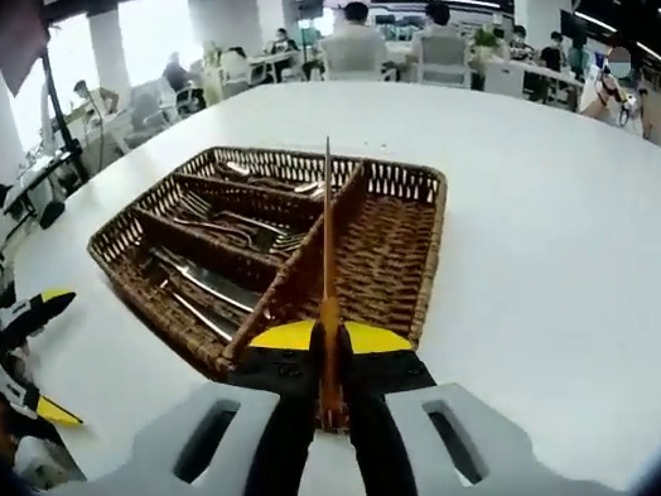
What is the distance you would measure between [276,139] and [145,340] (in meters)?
0.431

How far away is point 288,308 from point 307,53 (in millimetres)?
4200

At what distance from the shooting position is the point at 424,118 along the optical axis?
0.520 metres

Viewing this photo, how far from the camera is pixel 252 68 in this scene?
2945 millimetres

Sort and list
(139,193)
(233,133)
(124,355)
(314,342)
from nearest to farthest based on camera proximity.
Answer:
(314,342) < (124,355) < (139,193) < (233,133)

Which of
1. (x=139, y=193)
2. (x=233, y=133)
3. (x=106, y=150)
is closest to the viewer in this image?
(x=139, y=193)

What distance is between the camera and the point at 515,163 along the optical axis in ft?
1.168

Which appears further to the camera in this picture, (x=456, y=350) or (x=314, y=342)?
(x=456, y=350)

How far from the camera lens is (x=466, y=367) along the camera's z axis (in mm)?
165

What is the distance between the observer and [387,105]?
23.72 inches

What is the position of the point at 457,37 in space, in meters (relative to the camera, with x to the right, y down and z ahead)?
(0.988, -1.535, 1.376)

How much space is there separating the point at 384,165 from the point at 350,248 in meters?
0.103

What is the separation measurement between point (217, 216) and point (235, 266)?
0.116 metres

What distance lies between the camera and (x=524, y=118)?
0.529 m

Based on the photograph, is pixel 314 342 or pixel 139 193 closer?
pixel 314 342

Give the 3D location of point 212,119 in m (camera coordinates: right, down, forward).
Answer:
(-0.363, -0.384, 0.693)

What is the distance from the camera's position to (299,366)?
0.080 metres

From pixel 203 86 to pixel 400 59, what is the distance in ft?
9.420

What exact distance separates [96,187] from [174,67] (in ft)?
11.679

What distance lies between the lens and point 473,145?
407mm

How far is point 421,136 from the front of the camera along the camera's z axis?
17.55 inches

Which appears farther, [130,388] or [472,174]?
[472,174]

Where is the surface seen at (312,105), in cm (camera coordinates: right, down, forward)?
(-4.9, -38.7, 65.6)
